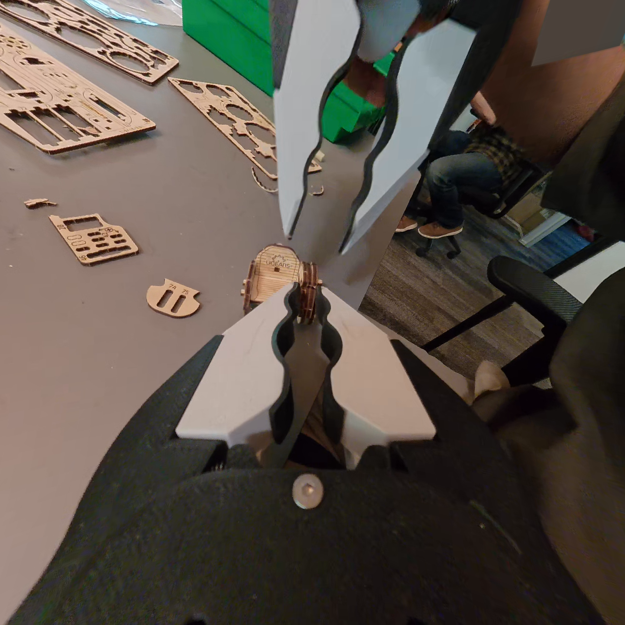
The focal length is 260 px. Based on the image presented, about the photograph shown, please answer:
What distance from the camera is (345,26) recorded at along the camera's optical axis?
0.101 m

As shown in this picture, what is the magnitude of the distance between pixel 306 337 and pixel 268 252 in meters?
0.061

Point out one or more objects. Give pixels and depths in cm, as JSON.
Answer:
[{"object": "green box", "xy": [233, 37], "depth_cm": 35.0}, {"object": "rounded slotted scrap", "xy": [173, 300], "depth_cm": 14.7}, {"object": "slotted panel", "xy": [94, 239], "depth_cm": 14.8}, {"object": "gray table", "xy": [142, 338], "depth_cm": 13.3}, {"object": "small wooden model", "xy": [275, 275], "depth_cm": 15.3}]

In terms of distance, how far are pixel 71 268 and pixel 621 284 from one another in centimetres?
40.0

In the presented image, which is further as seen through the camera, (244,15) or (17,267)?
(244,15)

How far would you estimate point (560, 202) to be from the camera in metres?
0.268

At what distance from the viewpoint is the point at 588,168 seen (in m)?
0.232

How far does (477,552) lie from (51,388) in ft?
0.490

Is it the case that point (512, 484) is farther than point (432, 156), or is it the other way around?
point (432, 156)

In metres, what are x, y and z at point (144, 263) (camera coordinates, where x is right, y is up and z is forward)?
(-0.100, 0.029, 0.156)

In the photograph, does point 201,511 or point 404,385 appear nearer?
point 201,511

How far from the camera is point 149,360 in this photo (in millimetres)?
129

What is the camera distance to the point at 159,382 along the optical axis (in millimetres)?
126

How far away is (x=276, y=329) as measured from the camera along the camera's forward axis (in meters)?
0.098

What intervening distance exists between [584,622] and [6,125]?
0.992 feet

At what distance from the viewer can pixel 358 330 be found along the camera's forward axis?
9.9 cm

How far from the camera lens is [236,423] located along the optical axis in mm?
66

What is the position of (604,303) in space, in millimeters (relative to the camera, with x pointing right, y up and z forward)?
(250, 8, 224)
